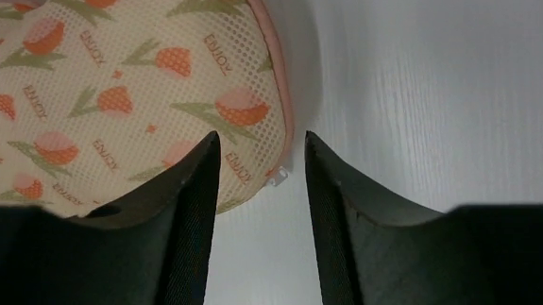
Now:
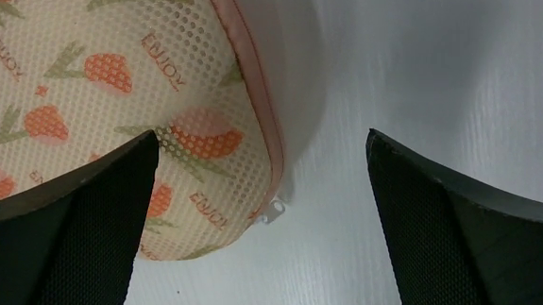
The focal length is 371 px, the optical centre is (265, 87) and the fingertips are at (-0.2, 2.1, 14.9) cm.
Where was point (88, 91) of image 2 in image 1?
[155, 75]
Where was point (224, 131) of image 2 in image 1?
[256, 105]
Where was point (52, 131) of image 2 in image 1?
[119, 106]
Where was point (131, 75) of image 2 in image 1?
[191, 63]
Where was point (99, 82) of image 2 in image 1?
[165, 68]
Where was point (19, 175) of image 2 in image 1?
[83, 143]
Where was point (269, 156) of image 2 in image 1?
[285, 124]
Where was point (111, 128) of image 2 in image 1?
[168, 104]
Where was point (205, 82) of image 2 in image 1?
[247, 69]
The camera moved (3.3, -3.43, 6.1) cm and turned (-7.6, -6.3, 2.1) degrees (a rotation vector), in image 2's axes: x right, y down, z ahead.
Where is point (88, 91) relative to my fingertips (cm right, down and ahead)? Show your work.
Match in image 1: (155, 75)
Lens distortion: small
Without the rotation = (155, 75) rotated by (7.6, 6.3, -2.1) degrees = (196, 29)
Disparity in x = 196 - 88 = 108 px
Pixels from centre = 196 - 265 = -69 px
Depth = (focal length * move right - pixels from centre * move ahead) / disparity = (371 * 3.3 - (-69) * 6.1) / 108 = (1224.3 - (-420.9)) / 108 = 1645.2 / 108 = 15.2 cm
Right of the camera = (x - centre x) * depth / focal length = (88 - 265) * 15.2 / 371 = -7.3 cm
Down from the camera = (y - centre y) * depth / focal length = (91 - 87) * 15.2 / 371 = 0.2 cm
From the fingertips = (right, down, depth) - fingertips = (-7.3, 0.2, 15.2) - (-0.2, 2.1, 14.9) = (-7.1, -1.9, 0.3) cm
Would closing now pinch that exact spot? no
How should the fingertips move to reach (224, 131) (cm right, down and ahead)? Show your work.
Match in image 1: (256, 105)
Lens distortion: small
Without the rotation = (256, 105) rotated by (7.6, 6.3, -2.1) degrees = (297, 55)
Disparity in y = 55 - 131 = -76 px
Pixels from centre = 55 - 87 = -32 px
Depth = (focal length * move down - pixels from centre * move ahead) / disparity = (371 * (-3.43) - (-32) * 6.1) / (-76) = (-1272.53 - (-195.2)) / (-76) = -1077.33 / (-76) = 14.2 cm
Right of the camera = (x - centre x) * depth / focal length = (224 - 265) * 14.2 / 371 = -1.6 cm
Down from the camera = (y - centre y) * depth / focal length = (131 - 87) * 14.2 / 371 = 1.7 cm
From the fingertips = (right, down, depth) - fingertips = (-1.6, 1.7, 14.2) - (-0.2, 2.1, 14.9) = (-1.4, -0.4, -0.7) cm
Would closing now pinch that exact spot? yes
